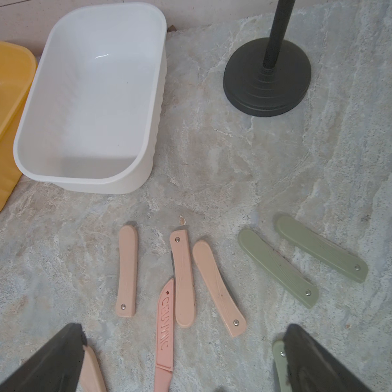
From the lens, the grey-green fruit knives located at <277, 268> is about 244 millimetres away.
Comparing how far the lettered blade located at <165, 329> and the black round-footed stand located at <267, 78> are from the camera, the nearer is the lettered blade.
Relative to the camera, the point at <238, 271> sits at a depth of 254 millimetres.
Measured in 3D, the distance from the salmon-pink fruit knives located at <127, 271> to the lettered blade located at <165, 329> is 74 millimetres.
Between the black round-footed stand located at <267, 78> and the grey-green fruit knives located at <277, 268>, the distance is 233 millimetres.
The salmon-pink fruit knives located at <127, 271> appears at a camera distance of 256 millimetres.
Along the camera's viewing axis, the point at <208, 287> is 244 millimetres out.
